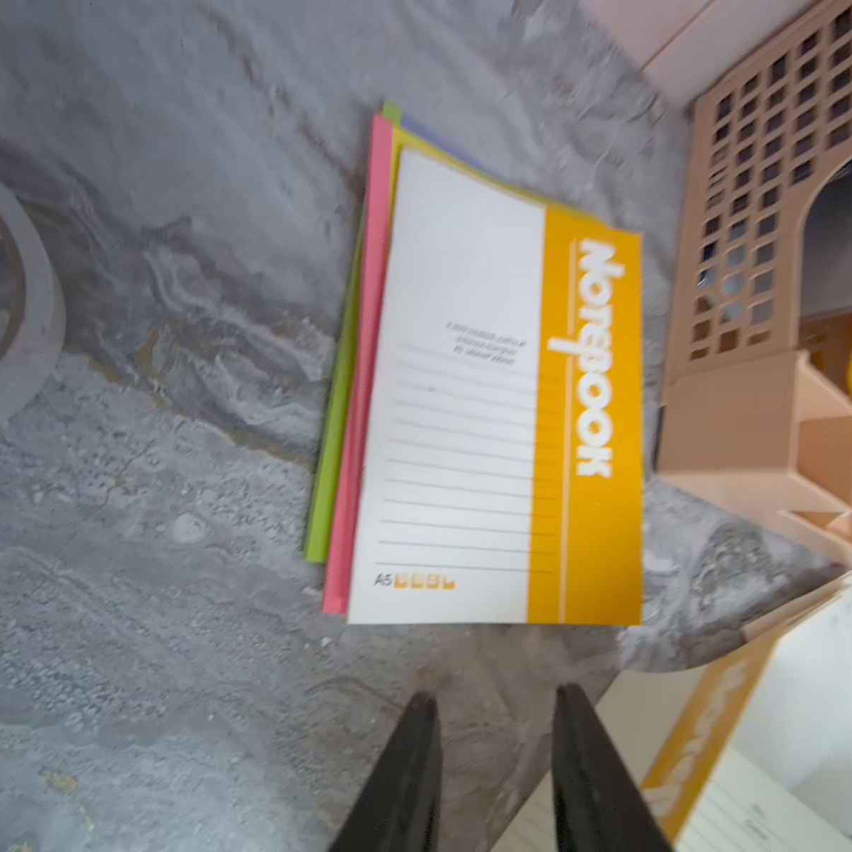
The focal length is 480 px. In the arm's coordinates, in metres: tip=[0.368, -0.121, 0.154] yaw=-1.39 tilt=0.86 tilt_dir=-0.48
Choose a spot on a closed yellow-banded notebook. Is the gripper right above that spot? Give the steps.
Closed yellow-banded notebook: pixel (492, 413)
Spot straight below the gripper: (325, 615)
Offset right in the picture ≈ 0.064 m
Offset up in the picture ≈ 0.081 m
Picture right, in the arm's axes = (cos(yaw), sin(yaw)) = (cos(-1.39), sin(-1.39)) = (0.180, -0.984)
Picture up, in the arm's axes = (-sin(yaw), cos(yaw)) = (0.984, 0.180)
Move = offset right × picture right + offset up × picture up = 0.064 × (0.180, -0.984) + 0.081 × (0.984, 0.180) = (0.091, -0.048) m
Goal = tip + move = (0.368, -0.121) + (0.091, -0.048) = (0.459, -0.169) m
Distance to move = √(0.091² + (-0.048)²) = 0.103 m
Lined up (within 0.02 m)? 0.103 ≥ 0.02, so no
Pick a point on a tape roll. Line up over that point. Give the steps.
Tape roll: pixel (26, 317)
Spot straight below the gripper: (325, 615)
Offset right in the picture ≈ -0.098 m
Offset up in the picture ≈ 0.092 m
Picture right, in the arm's axes = (cos(yaw), sin(yaw)) = (cos(-1.39), sin(-1.39)) = (0.180, -0.984)
Picture up, in the arm's axes = (-sin(yaw), cos(yaw)) = (0.984, 0.180)
Move = offset right × picture right + offset up × picture up = -0.098 × (0.180, -0.984) + 0.092 × (0.984, 0.180) = (0.073, 0.113) m
Goal = tip + move = (0.368, -0.121) + (0.073, 0.113) = (0.441, -0.008) m
Distance to move = √(0.073² + 0.113²) = 0.135 m
Lined up already (within 0.02 m)? 0.135 ≥ 0.02, so no
